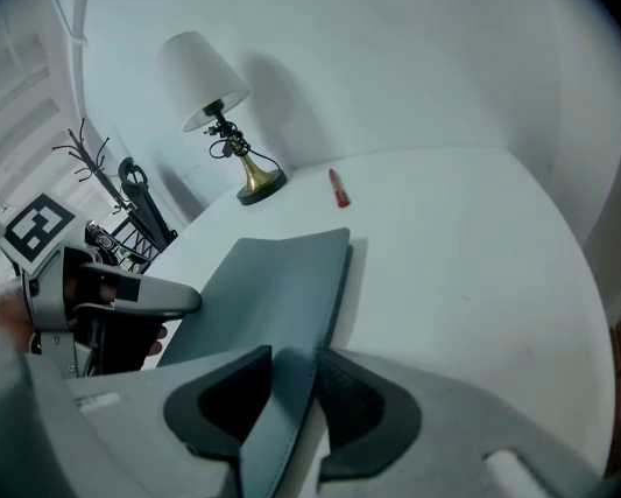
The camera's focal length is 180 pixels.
Question: From this vantage point, how far off is the spot at pixel (447, 332)? Reply in plain English.
Answer: The distance between the lens and the spot at pixel (447, 332) is 92 millimeters.

Question: From this vantage point, how far off is the spot at pixel (209, 243)? Reply in plain English.
Answer: The distance between the lens and the spot at pixel (209, 243) is 329 millimeters.

Question: From this vantage point, how far off is the spot at pixel (296, 315)? Reply in plain English.
Answer: The distance between the lens and the spot at pixel (296, 315) is 129 millimeters.

Question: From this vantage point, how far off is the spot at pixel (369, 318)? Reply in plain English.
Answer: The distance between the lens and the spot at pixel (369, 318) is 120 millimeters.

Question: From this vantage point, how far off is the spot at pixel (358, 322)? Reply in plain English.
Answer: The distance between the lens and the spot at pixel (358, 322) is 122 millimeters.

Question: From this vantage point, how far off is the spot at pixel (301, 174)? Reply in plain English.
Answer: The distance between the lens and the spot at pixel (301, 174) is 400 millimeters.

